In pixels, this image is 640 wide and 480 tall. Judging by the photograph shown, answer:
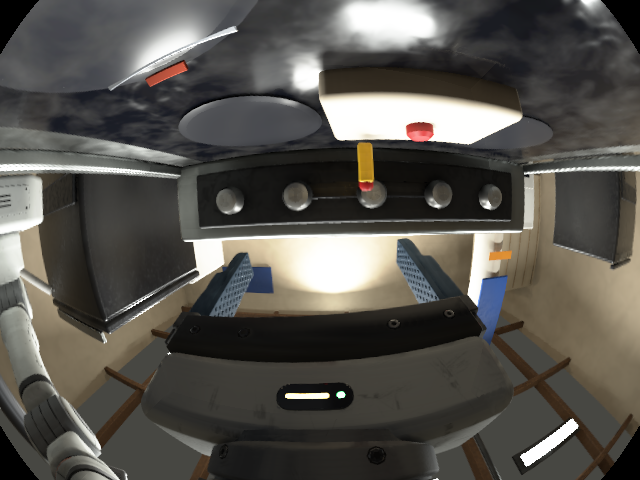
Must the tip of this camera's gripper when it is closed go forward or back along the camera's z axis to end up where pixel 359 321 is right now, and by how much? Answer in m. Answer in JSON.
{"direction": "back", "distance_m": 0.093}

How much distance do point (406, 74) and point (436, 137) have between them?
0.112 meters

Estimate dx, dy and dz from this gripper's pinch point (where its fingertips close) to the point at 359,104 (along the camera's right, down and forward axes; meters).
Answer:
(0.027, -0.114, -0.019)

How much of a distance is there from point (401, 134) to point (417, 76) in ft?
0.307

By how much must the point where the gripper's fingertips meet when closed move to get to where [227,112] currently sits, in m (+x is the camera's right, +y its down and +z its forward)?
(-0.097, -0.144, 0.026)

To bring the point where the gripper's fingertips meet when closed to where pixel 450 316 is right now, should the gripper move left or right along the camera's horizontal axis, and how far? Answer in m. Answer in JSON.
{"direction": "right", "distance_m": 0.042}

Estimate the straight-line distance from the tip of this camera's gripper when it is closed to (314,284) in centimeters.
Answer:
527.1

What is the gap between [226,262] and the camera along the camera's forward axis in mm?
5366

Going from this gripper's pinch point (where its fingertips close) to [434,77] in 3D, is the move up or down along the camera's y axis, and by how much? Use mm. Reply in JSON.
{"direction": "up", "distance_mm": 136}

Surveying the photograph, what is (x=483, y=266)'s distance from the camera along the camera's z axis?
2.238 m

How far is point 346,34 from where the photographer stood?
0.302 feet

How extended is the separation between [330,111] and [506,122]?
0.159 metres

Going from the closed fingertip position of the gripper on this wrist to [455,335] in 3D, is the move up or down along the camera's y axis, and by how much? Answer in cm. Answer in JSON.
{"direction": "down", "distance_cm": 1.7}

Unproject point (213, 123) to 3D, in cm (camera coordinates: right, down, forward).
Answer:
(-12.3, -13.4, 21.2)

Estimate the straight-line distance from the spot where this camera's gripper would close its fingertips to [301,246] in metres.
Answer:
5.033

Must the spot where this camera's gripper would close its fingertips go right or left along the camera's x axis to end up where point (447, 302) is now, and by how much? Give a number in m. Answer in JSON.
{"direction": "right", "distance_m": 0.045}

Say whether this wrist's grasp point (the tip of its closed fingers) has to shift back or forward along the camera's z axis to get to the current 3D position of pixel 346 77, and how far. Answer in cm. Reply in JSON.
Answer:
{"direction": "back", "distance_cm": 2.9}

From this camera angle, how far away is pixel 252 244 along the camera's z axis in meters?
5.238

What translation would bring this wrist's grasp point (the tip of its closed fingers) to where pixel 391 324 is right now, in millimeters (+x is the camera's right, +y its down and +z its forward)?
(21, 14, -97)

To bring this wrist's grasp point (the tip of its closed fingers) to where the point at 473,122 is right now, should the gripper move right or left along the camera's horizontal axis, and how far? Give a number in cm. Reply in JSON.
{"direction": "right", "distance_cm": 13.7}
